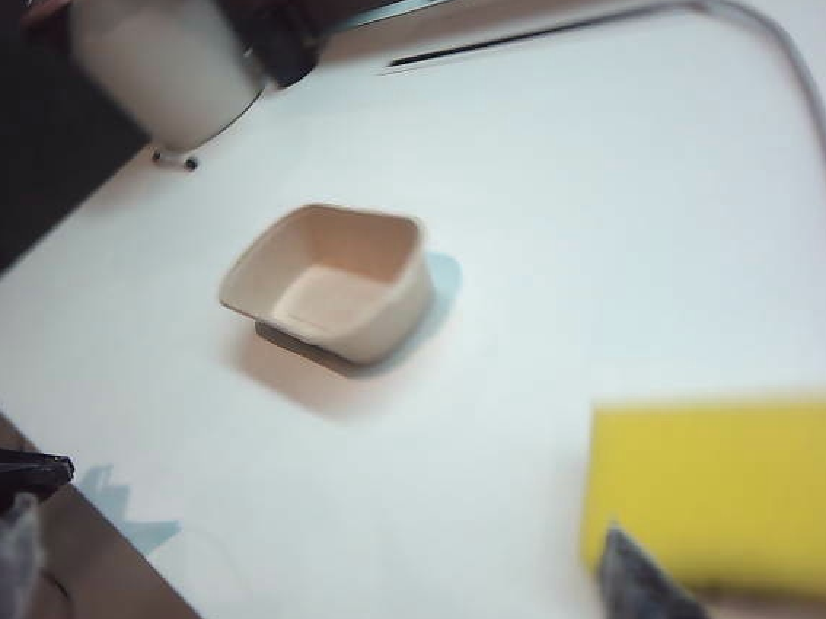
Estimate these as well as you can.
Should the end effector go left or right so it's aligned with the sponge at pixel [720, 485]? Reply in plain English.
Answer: Should be right.
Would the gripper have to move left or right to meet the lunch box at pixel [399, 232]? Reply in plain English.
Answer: I'd say right.
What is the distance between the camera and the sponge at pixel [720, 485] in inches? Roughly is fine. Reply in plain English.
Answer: It's about 10 inches away.
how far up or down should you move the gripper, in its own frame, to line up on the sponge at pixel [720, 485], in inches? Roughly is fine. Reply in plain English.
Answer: In gripper coordinates, the vertical correction needed to align with the sponge at pixel [720, 485] is 4 inches down.
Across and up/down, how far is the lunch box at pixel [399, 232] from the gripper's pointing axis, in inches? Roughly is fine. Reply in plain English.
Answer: Move the gripper 1 inch right and 5 inches down.
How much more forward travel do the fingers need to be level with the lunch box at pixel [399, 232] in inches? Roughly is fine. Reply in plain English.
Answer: Around 14 inches forward.
